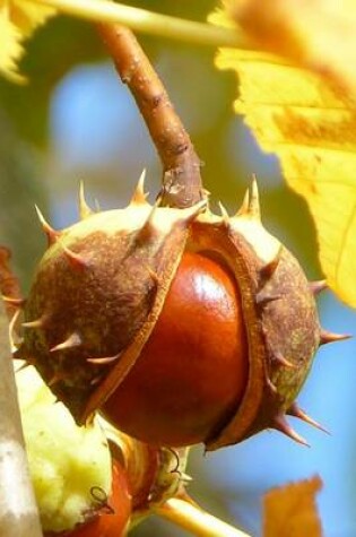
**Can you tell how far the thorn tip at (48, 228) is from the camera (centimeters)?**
36.9 cm.

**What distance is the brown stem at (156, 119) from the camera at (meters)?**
0.382 m.

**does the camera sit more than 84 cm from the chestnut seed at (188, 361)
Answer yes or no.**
No.

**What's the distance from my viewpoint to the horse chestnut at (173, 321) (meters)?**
0.368 m.

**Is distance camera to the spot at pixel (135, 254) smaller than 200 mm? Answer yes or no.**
No.

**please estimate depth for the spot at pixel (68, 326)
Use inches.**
14.3 in.

